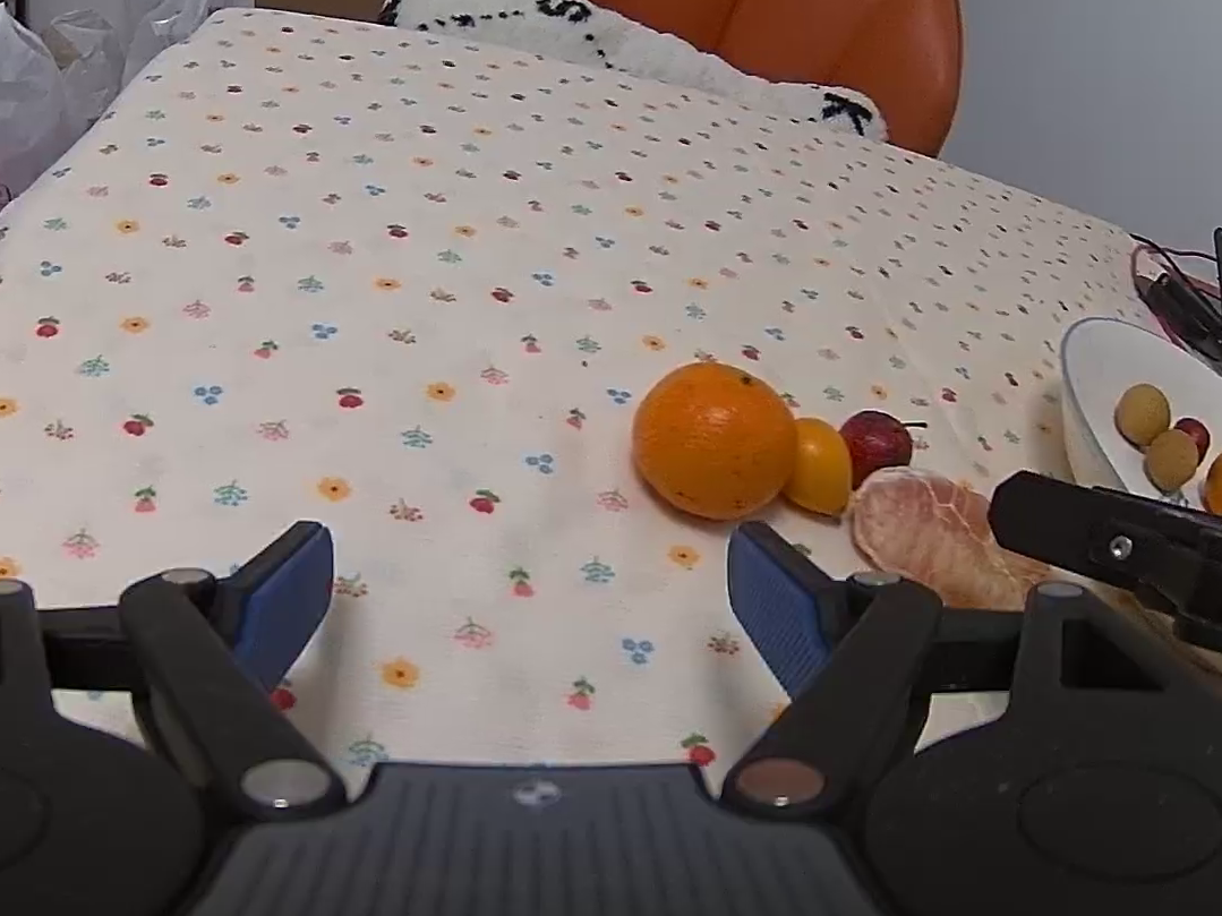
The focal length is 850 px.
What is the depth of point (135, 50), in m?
1.350
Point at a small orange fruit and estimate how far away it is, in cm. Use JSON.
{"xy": [815, 487], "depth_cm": 22.5}
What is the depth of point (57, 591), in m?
0.152
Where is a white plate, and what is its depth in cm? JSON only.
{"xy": [1105, 353], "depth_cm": 31.2}
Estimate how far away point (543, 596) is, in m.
0.189
